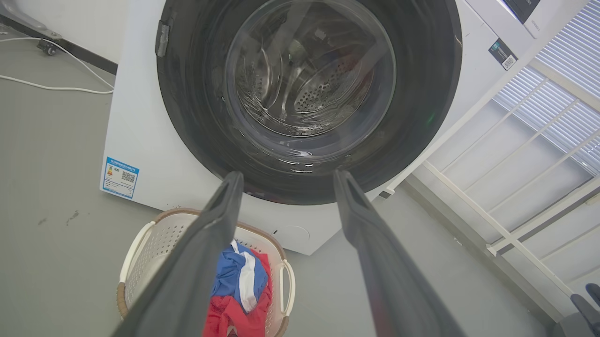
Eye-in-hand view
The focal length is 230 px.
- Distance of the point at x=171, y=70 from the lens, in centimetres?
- Estimated at 36.0 centimetres.
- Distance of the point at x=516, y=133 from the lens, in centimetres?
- Estimated at 146.5 centimetres.
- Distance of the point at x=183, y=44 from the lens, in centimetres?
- Estimated at 34.2 centimetres.
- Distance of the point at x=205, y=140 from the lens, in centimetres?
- Estimated at 43.8 centimetres.
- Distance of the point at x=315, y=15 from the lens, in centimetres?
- Estimated at 37.4 centimetres.
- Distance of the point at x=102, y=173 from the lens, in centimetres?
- Estimated at 51.4 centimetres.
